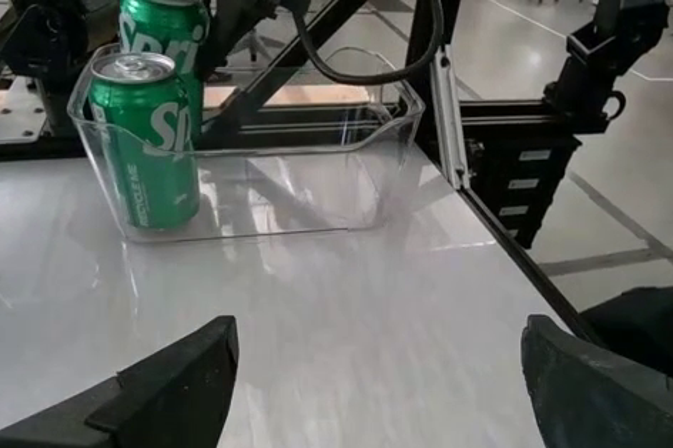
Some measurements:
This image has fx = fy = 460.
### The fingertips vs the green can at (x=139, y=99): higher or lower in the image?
lower

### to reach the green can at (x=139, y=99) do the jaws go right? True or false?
false

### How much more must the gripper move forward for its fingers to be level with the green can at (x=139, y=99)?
216 millimetres

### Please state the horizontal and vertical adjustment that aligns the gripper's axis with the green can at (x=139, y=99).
left 140 millimetres / up 53 millimetres

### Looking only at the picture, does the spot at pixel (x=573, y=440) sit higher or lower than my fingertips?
lower

